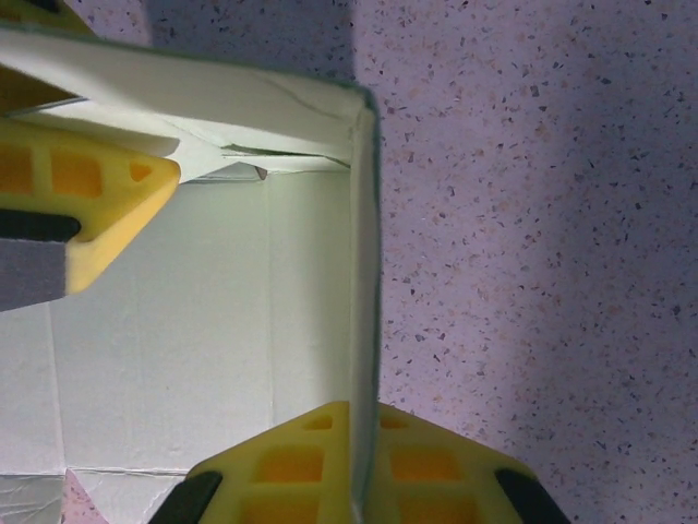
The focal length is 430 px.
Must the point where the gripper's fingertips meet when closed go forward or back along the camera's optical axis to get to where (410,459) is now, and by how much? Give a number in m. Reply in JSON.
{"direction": "back", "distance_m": 0.022}

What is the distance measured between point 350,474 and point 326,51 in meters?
0.164

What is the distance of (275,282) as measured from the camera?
0.189 metres

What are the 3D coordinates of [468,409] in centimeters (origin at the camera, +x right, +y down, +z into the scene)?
(5.4, 6.5, 19.4)

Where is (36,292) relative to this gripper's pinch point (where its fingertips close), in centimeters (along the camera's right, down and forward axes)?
(-7.4, -2.9, 0.4)

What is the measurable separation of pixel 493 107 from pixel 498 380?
118mm

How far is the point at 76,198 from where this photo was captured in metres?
0.087

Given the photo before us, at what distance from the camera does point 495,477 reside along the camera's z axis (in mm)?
60

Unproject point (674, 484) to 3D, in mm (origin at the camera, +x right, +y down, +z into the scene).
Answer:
(148, 99, 193)

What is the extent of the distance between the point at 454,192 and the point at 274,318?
96 mm

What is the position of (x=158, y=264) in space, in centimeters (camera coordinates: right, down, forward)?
(-8.6, -0.1, 19.0)

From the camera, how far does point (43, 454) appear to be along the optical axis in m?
0.212

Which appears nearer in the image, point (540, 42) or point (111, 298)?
point (540, 42)

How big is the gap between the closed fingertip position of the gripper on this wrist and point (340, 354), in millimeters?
100

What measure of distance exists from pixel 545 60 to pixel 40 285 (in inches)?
7.42

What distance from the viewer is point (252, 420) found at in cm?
20.0

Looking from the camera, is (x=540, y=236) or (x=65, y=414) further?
(x=65, y=414)

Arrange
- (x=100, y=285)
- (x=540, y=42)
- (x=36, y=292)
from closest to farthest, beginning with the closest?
(x=36, y=292) < (x=540, y=42) < (x=100, y=285)

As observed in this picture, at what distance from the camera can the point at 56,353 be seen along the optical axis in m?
0.201

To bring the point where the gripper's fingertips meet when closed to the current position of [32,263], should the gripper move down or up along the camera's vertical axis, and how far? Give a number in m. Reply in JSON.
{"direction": "up", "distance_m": 0.035}

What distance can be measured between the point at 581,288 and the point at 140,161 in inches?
6.86

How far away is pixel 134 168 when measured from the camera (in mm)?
100

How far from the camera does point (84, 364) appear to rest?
0.661ft

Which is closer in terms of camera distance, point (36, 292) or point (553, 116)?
point (36, 292)

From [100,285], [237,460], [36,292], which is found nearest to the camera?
[237,460]

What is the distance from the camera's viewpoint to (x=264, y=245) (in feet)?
0.612

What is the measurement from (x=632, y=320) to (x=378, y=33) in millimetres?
163
